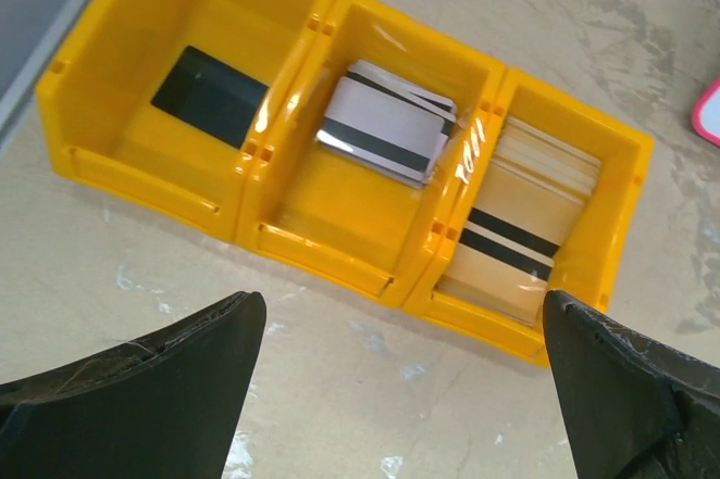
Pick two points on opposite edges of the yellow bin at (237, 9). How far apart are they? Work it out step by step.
True size: about 12.0 cm
Opposite edges: (75, 26), (275, 109)
Size in pixels = sqrt((275 - 75)^2 + (109 - 26)^2) = 217 px
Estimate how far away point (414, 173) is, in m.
0.358
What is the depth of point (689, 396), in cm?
6.9
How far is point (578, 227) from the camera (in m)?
0.361
